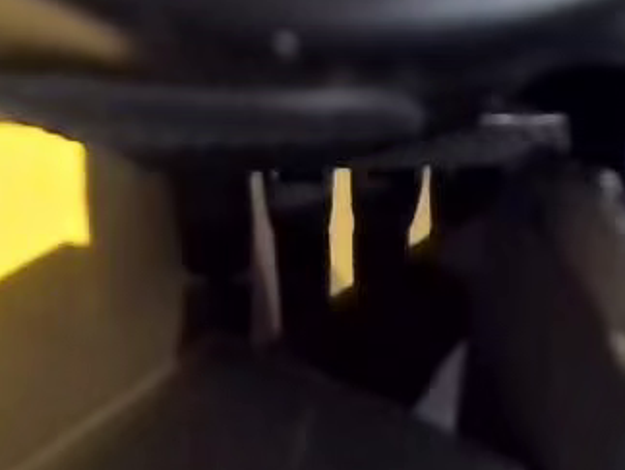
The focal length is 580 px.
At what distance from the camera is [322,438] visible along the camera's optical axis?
54mm

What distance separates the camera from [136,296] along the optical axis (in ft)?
0.311

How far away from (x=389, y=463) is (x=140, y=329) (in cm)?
5.6

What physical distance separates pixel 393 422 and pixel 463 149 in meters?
0.027

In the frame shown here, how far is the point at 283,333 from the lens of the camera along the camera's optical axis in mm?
76

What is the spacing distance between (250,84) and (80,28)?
0.043ft

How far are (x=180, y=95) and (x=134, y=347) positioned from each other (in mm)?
56

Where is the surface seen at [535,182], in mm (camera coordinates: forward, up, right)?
(47, 4, 18)

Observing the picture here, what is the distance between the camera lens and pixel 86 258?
3.62 inches

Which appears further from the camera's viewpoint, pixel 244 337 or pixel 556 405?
pixel 244 337

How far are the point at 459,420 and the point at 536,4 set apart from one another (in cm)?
4.0

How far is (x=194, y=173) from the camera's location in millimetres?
66

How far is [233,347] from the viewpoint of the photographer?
6.4 cm

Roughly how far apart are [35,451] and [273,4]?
0.078 metres

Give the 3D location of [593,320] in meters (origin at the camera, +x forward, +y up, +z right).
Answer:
(0.042, -0.006, 0.021)

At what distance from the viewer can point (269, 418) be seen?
0.056 m

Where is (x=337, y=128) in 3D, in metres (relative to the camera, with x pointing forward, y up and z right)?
(0.050, 0.009, 0.002)

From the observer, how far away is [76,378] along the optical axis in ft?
0.301

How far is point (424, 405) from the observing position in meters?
0.065

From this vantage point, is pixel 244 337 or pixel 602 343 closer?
pixel 602 343
